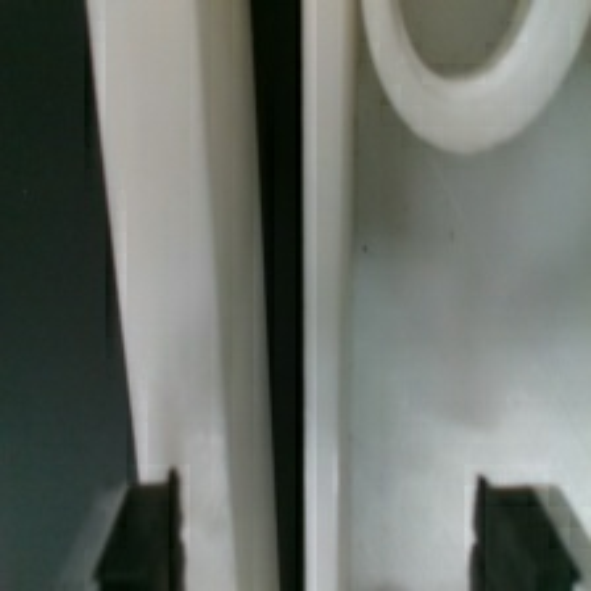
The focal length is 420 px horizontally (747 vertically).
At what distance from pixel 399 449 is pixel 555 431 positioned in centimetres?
3.5

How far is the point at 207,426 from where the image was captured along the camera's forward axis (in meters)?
0.083

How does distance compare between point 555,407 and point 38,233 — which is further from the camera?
point 38,233

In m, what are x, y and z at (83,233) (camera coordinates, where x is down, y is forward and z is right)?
(-0.009, 0.112, -0.058)

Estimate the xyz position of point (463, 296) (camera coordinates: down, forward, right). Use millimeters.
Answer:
(1, 94, 37)

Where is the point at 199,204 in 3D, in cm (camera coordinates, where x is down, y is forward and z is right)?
(-0.9, 7.6, -1.8)

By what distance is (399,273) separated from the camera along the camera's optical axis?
0.315 feet

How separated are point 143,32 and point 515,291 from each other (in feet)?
0.264

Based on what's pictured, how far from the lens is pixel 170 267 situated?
79 millimetres

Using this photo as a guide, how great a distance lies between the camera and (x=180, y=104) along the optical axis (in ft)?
0.238

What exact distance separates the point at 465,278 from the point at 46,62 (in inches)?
4.17

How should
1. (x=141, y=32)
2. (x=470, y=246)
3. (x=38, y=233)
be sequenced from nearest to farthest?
(x=141, y=32)
(x=470, y=246)
(x=38, y=233)

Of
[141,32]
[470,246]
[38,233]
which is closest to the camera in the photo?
[141,32]

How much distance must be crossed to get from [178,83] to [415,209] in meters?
0.052

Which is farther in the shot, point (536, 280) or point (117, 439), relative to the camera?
point (117, 439)

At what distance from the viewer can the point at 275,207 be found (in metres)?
0.096

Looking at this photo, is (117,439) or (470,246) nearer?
(470,246)

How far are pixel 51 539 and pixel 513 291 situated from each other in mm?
141

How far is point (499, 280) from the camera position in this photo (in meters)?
0.092

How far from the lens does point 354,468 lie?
107 mm

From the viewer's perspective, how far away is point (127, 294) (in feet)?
0.266

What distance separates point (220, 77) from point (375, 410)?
5.7 centimetres

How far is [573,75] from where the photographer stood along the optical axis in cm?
8.2
